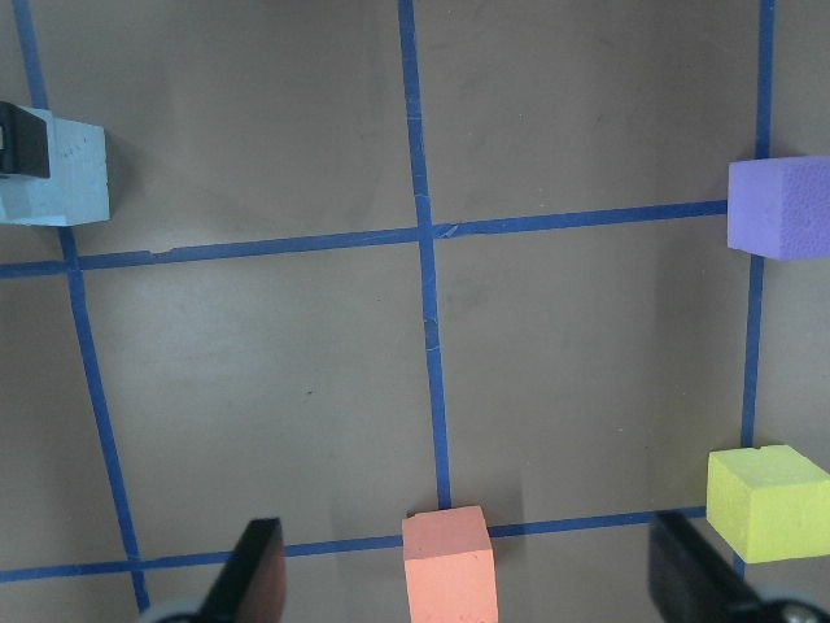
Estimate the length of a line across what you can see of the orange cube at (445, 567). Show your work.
Real size ≈ 6.1 cm
Opposite edges: (404, 571), (494, 563)
Apparent size = sqrt((494 - 404)^2 + (571 - 563)^2) = 90 px
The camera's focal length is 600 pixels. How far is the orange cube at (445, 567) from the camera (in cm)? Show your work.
Distance from the camera = focal length * real size / apparent size = 600 * 6.1 / 90 = 40.7 cm
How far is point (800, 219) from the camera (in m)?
0.359
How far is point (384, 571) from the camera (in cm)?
47.7
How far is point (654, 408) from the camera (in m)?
0.453
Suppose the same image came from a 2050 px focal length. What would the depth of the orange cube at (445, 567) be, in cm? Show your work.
Distance from the camera = focal length * real size / apparent size = 2050 * 6.1 / 90 = 138.9 cm
